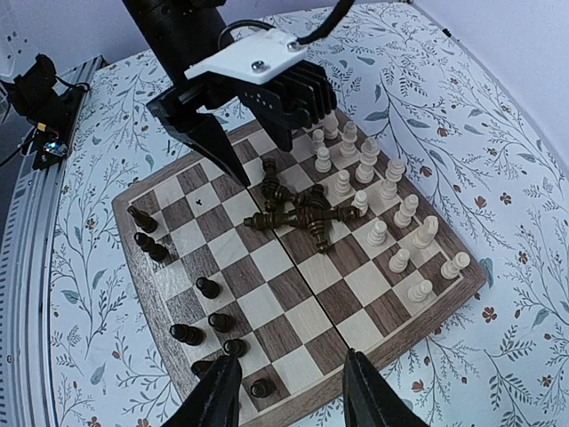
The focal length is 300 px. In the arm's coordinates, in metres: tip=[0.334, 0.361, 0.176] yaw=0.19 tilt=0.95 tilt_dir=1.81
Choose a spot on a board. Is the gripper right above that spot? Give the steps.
Board: pixel (303, 304)
Spot straight below the gripper: (301, 365)
Gap right in the picture ≈ 0.004 m
Gap up in the picture ≈ 0.050 m
Picture right, in the arm's axes = (cos(yaw), sin(yaw)) = (cos(0.19), sin(0.19)) = (0.982, 0.189)
Picture up, in the arm's axes = (-sin(yaw), cos(yaw)) = (-0.189, 0.982)
Move = gap right × picture right + gap up × picture up = 0.004 × (0.982, 0.189) + 0.050 × (-0.189, 0.982) = (-0.006, 0.050) m
Goal = tip + move = (0.334, 0.361) + (-0.006, 0.050) = (0.328, 0.411) m
Length of the move = √((-0.006)² + 0.050²) = 0.050 m
Lined up (within 0.02 m)? 0.050 ≥ 0.02, so no
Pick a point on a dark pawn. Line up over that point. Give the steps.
Dark pawn: pixel (145, 221)
Spot straight below the gripper: (301, 365)
Gap right in the picture ≈ -0.144 m
Gap up in the picture ≈ 0.124 m
Picture right, in the arm's axes = (cos(yaw), sin(yaw)) = (cos(0.19), sin(0.19)) = (0.982, 0.189)
Picture up, in the arm's axes = (-sin(yaw), cos(yaw)) = (-0.189, 0.982)
Move = gap right × picture right + gap up × picture up = -0.144 × (0.982, 0.189) + 0.124 × (-0.189, 0.982) = (-0.165, 0.095) m
Goal = tip + move = (0.334, 0.361) + (-0.165, 0.095) = (0.169, 0.456) m
Length of the move = √((-0.165)² + 0.095²) = 0.190 m
Lined up before moving (within 0.02 m)? 0.190 ≥ 0.02, so no
